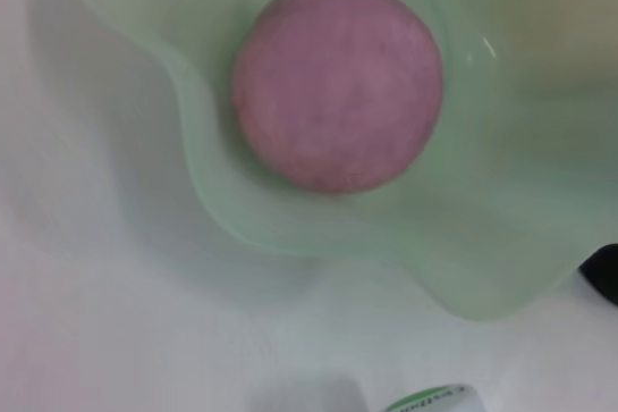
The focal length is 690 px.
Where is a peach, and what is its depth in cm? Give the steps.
Pixel: (336, 86)
Edges: (247, 35), (428, 139)
Apparent size = sqrt((428 - 247)^2 + (139 - 35)^2) = 209 px
Real size ≈ 6.1 cm
Distance from the camera = focal length * real size / apparent size = 690 * 6.1 / 209 = 20.1 cm
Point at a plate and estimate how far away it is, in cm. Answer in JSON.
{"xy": [218, 208], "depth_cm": 16.8}
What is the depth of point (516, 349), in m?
0.253
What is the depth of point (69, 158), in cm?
20.4
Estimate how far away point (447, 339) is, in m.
0.241
